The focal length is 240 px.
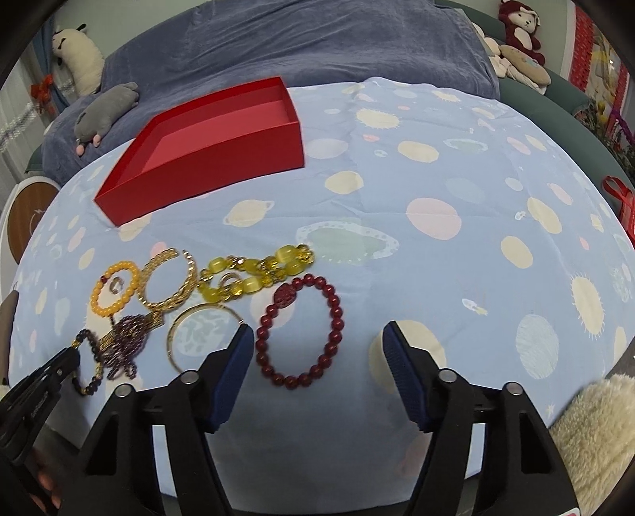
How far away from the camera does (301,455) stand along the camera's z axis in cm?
10.3

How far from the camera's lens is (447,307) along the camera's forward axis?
0.14 meters

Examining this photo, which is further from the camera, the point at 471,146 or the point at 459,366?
the point at 471,146

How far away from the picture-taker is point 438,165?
21.9 centimetres

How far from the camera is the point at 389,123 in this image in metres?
0.28

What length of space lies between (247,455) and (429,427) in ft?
0.33

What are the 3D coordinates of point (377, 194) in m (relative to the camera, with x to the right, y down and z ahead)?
(0.050, -0.061, 0.198)

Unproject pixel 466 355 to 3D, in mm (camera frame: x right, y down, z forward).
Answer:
(89, 53, 122)

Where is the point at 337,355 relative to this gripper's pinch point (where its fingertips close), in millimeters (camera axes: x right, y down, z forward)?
(10, 13, 3)

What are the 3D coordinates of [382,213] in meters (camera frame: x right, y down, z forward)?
(0.050, -0.042, 0.186)

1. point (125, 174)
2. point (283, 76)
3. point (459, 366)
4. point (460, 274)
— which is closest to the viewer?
point (459, 366)

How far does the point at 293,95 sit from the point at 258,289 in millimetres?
392

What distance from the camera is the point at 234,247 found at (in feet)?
0.59

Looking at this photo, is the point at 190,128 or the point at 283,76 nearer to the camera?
the point at 190,128

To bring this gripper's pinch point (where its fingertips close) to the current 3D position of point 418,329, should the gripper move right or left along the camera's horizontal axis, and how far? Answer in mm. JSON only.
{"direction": "right", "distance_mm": 59}

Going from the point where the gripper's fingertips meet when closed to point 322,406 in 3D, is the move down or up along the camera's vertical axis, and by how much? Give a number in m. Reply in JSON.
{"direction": "down", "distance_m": 0.038}

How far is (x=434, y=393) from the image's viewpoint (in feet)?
0.23

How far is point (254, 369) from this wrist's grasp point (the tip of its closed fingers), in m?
0.04

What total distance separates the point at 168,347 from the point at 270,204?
5.52 inches

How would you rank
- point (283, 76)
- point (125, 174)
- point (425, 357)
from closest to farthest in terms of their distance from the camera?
point (425, 357), point (125, 174), point (283, 76)

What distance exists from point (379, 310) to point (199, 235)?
0.507 ft

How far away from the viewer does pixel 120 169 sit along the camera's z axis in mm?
224

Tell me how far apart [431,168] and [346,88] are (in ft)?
0.94

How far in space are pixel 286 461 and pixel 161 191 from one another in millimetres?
252

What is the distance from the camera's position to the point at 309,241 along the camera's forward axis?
17.7 centimetres

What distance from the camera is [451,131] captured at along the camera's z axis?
0.865 feet

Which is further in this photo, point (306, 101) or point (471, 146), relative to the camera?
point (306, 101)
